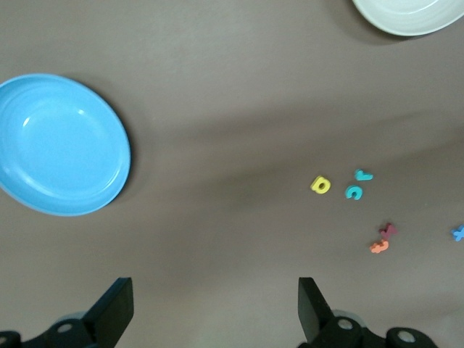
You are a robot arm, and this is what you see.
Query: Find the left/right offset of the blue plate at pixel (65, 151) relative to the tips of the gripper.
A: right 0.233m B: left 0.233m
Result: B
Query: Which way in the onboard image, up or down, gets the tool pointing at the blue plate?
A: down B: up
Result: B
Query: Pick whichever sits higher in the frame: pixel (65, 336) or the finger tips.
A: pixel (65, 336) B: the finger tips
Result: B
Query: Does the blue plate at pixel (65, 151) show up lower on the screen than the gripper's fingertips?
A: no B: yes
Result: A
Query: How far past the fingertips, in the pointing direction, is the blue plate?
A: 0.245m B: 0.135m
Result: A
